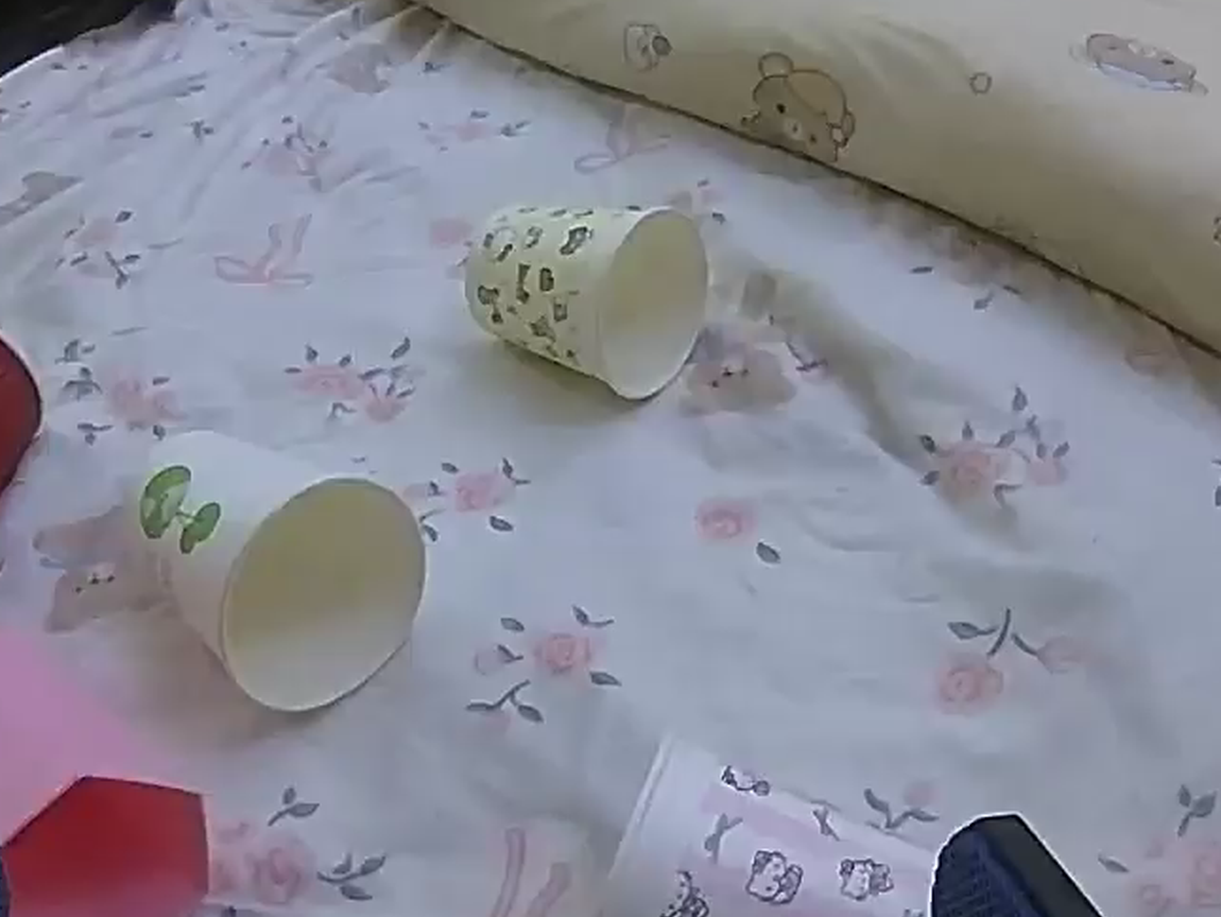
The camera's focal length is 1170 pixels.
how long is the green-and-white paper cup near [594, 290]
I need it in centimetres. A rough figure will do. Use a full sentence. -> The maximum extent of the green-and-white paper cup near [594, 290] is roughly 9 centimeters.
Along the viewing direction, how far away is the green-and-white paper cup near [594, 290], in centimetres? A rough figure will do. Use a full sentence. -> The green-and-white paper cup near [594, 290] lies at roughly 39 centimeters from the camera.
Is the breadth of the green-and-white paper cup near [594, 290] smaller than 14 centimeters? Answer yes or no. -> Yes.
